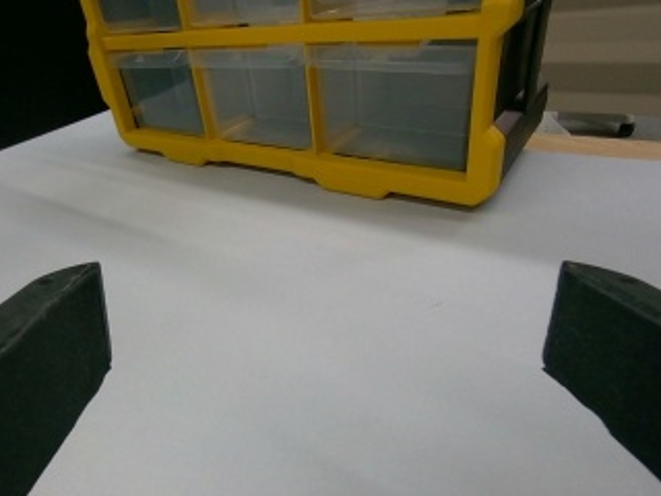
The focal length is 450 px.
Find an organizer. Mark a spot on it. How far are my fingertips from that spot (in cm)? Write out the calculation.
Where the fingertips would meet: at (321, 282), depth ≈ 11.2 cm
Organizer: at (376, 98), depth ≈ 30.5 cm
Forward = object depth − fingertip depth = 30.5 − 11.2 = 19.3 cm
Right of the fingertips ≈ 5.3 cm
Down from the fingertips ≈ -11.1 cm
Total distance = √(forward² + right² + down²) = √(19.3² + 5.3² + (-11.1)²) = 22.9 cm
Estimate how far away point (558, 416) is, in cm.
16.7
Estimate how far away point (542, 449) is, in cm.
15.7
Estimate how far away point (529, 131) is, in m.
0.340
